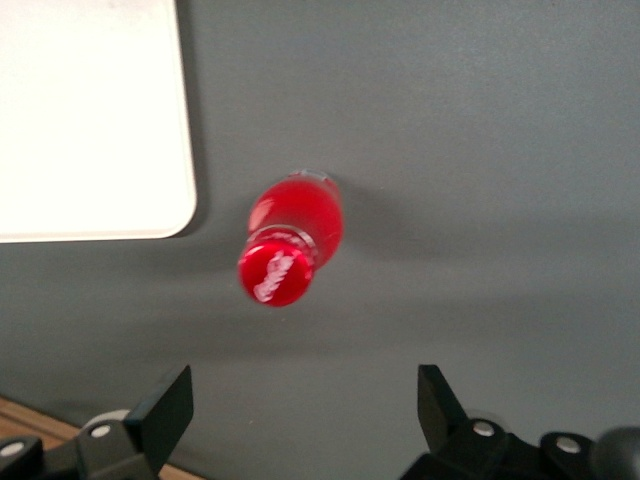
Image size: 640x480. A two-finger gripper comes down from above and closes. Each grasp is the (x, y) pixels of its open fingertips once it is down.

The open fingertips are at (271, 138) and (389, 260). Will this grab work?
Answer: No

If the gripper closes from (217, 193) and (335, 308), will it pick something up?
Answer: Yes

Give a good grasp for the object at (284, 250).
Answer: [[235, 210], [343, 255]]

